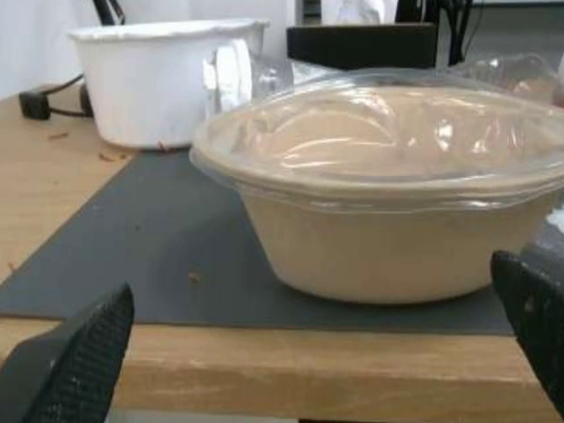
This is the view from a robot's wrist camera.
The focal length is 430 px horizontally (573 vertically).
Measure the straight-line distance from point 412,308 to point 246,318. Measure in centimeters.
8.6 cm
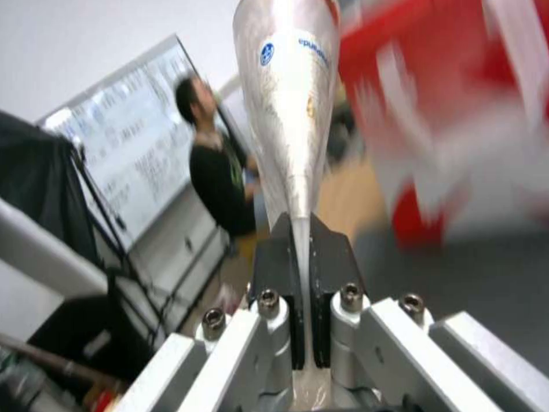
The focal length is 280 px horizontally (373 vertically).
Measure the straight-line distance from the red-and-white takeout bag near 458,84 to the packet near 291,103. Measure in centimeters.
29.9 cm
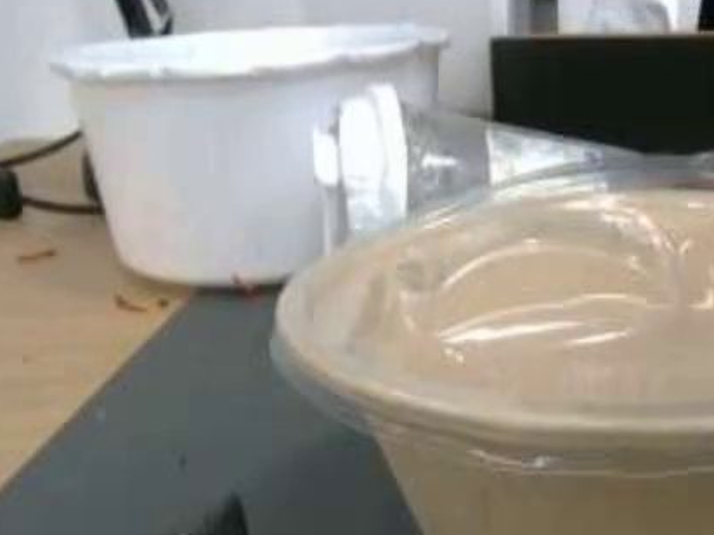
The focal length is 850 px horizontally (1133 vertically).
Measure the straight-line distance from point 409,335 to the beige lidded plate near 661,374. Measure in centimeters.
7.8 cm
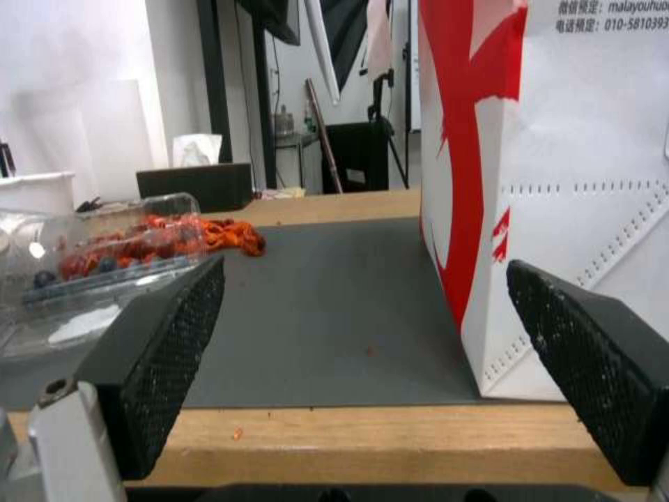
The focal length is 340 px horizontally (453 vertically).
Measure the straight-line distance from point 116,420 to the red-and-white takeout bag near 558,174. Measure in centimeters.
20.7 cm
